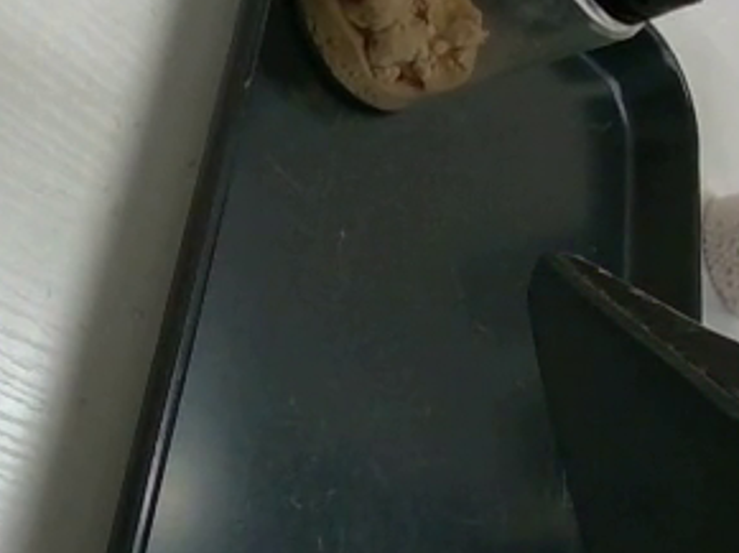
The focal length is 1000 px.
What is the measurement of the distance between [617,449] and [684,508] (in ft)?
0.059

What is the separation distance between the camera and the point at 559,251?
382 millimetres

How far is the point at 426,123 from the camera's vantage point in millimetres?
332

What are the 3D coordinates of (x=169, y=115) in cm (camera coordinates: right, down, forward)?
(-5.2, -4.1, 25.0)

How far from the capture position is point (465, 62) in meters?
0.285

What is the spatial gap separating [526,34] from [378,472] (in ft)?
0.419

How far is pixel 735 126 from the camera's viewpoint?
0.537 meters

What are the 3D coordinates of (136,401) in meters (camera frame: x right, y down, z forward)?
(-0.054, 0.029, 0.231)

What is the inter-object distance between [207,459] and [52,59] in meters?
0.103

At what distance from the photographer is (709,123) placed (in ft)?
1.686

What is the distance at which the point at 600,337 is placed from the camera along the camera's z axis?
0.122m

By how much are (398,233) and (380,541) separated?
0.091 metres

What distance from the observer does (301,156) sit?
283 mm

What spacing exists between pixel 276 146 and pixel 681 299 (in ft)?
0.662

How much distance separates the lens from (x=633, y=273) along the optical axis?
41.6cm

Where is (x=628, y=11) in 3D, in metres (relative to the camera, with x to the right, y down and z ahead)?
(0.065, -0.067, 0.252)

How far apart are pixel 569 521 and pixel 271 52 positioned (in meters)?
0.191

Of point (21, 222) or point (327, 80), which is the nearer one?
point (21, 222)

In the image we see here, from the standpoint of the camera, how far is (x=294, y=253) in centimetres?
27.5
